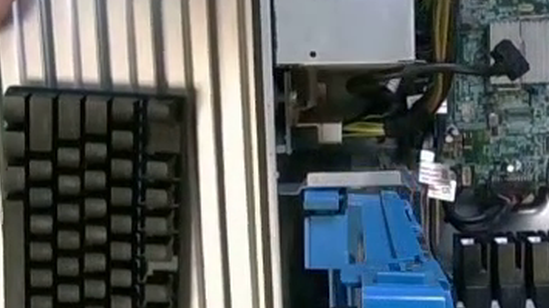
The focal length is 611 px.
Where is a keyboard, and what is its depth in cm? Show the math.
Location: (93, 245)
Edges: (6, 275), (178, 275)
Span in pixels = 178 - 6 = 172 px
Actual span: about 11.9 cm
Distance = focal length * actual span / span in pixels = 611 * 11.9 / 172 = 42.3 cm
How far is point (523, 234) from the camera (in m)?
0.379
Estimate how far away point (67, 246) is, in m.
0.421
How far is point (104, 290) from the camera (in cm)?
42.3
